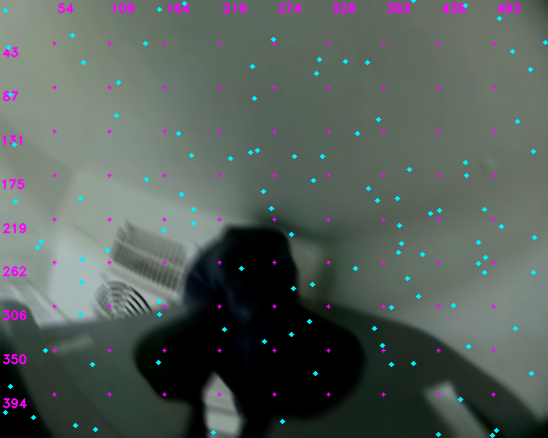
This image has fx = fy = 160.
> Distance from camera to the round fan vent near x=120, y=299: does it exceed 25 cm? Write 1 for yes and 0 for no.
0
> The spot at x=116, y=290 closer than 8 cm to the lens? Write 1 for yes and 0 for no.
0
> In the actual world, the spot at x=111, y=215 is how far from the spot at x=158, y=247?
7.6 cm.
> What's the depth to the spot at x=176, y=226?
14.7 cm.
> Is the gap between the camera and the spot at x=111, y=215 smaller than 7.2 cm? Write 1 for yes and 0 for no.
0
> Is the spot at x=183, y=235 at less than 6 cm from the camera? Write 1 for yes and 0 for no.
0
